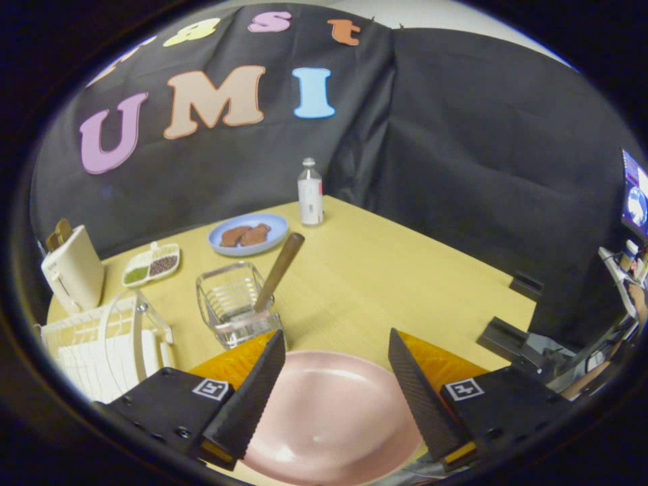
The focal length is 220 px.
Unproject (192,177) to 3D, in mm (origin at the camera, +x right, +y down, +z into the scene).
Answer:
(-465, -267, 644)

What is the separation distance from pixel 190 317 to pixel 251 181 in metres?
0.63

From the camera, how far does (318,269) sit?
0.42 meters

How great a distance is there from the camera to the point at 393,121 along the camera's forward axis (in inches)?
34.70

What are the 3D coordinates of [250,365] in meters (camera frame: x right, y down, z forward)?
(-0.039, 0.070, 0.091)

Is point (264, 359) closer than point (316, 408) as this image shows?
Yes

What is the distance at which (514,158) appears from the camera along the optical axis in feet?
1.77

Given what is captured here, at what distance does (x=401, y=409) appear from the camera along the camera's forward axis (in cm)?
14.8

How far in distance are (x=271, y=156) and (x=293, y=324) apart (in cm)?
71.1

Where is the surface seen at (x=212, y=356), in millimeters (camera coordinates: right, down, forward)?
(-150, 164, 223)

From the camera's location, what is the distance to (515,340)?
0.612 feet

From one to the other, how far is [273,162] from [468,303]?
800mm

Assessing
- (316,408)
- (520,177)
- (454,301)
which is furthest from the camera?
(520,177)

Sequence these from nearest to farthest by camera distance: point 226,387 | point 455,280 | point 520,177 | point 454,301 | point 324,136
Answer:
point 226,387 → point 454,301 → point 455,280 → point 520,177 → point 324,136

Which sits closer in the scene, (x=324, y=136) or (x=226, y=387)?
(x=226, y=387)

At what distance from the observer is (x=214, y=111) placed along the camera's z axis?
55.6 centimetres

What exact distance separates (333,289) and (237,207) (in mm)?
602

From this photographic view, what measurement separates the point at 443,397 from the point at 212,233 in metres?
0.60

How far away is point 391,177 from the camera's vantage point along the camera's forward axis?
1005 mm

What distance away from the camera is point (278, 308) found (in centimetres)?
31.8

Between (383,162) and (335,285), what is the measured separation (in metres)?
0.88

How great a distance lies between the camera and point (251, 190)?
0.79m

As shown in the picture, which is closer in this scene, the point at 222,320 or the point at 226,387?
the point at 226,387
